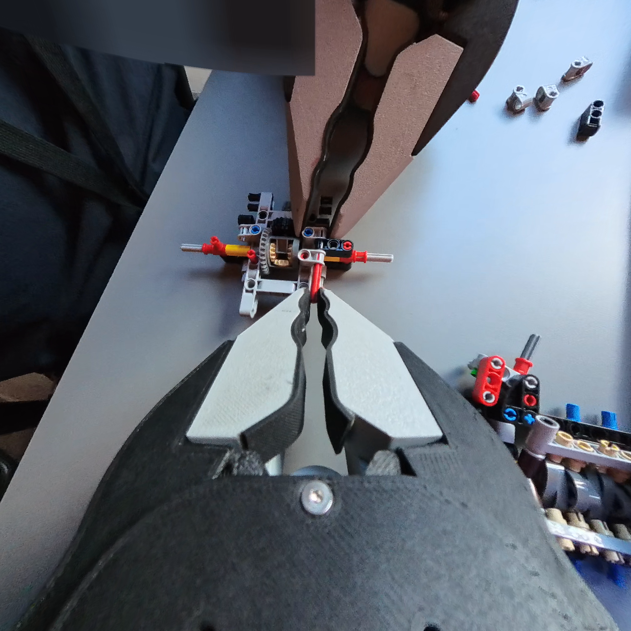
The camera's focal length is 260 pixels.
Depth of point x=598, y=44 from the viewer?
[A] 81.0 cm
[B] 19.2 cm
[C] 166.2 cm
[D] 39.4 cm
B
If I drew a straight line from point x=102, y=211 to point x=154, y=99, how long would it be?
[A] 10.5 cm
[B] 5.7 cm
A
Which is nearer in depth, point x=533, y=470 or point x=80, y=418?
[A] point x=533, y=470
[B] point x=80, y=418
A
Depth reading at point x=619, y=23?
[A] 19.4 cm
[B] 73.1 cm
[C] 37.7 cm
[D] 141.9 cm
A
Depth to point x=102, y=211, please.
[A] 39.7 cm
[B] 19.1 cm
B
